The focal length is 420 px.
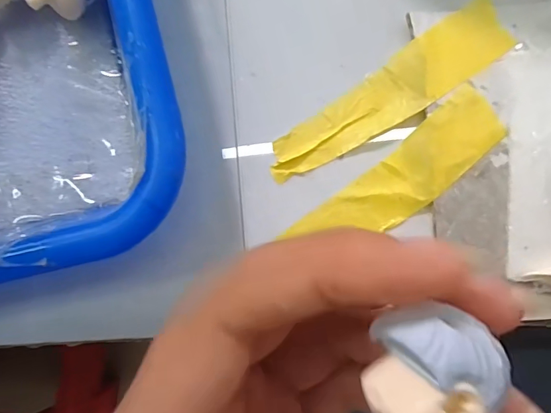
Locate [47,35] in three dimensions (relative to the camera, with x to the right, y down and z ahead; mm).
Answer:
(-79, -59, 138)

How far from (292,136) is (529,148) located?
71 mm

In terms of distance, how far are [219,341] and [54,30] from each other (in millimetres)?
125

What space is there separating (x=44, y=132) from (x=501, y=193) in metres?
0.148

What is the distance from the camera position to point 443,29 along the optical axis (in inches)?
5.54

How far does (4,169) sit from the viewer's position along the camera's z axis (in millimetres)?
133

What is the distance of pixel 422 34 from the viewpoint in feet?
0.459

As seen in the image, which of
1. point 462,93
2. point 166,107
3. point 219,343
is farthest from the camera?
point 462,93

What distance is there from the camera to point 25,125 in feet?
0.443

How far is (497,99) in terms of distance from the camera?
136 mm

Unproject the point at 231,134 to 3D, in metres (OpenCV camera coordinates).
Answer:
(-0.016, -0.025, 0.141)

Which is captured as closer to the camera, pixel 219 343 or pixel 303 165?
pixel 219 343

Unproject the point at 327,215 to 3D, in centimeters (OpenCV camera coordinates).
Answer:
(1.6, 0.3, 14.0)

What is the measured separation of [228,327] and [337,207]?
0.247 ft

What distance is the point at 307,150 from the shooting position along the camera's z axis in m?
0.141

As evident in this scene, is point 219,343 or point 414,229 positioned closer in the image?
point 219,343

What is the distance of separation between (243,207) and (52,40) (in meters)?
0.088

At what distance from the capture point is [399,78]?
0.141 meters

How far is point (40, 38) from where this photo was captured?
0.138 m

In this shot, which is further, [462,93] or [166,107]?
[462,93]

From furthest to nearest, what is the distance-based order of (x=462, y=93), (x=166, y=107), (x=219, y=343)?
(x=462, y=93) → (x=166, y=107) → (x=219, y=343)

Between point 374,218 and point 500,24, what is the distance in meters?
0.072

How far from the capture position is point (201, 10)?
0.147 m
